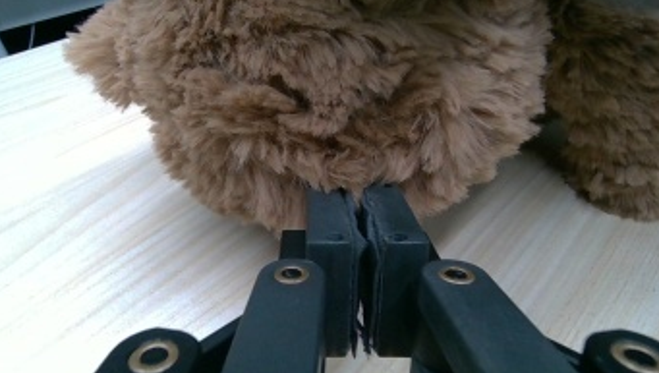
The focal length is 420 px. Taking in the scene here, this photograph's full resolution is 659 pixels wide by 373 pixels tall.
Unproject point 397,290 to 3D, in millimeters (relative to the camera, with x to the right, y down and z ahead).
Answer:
(13, 20, 80)

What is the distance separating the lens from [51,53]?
1.107 ft

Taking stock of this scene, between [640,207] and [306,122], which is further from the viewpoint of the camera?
[640,207]

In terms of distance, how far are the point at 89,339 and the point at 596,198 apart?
202 millimetres

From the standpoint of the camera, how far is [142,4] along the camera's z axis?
0.093 meters

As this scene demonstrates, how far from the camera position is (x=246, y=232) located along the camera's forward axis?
0.576ft

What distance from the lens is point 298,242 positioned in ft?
0.298

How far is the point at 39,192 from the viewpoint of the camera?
0.655ft

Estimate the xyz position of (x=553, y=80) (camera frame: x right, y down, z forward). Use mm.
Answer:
(84, -40, 160)

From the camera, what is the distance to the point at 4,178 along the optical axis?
0.685 ft

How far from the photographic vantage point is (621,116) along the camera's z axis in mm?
152

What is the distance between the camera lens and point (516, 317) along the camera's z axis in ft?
0.204

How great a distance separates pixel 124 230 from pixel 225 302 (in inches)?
2.46

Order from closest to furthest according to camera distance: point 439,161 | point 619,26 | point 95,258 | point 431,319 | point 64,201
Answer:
point 431,319
point 439,161
point 619,26
point 95,258
point 64,201

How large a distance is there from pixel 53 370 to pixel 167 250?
0.056 m

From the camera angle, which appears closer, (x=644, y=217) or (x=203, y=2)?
(x=203, y=2)

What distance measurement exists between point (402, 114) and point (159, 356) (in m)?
0.083

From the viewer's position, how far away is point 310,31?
4.14 inches

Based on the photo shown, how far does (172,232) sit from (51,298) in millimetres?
50

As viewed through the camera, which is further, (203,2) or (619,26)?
(619,26)

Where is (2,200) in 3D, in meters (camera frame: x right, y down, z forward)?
(-0.159, 0.007, 0.196)

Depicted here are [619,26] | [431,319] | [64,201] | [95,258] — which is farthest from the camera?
[64,201]
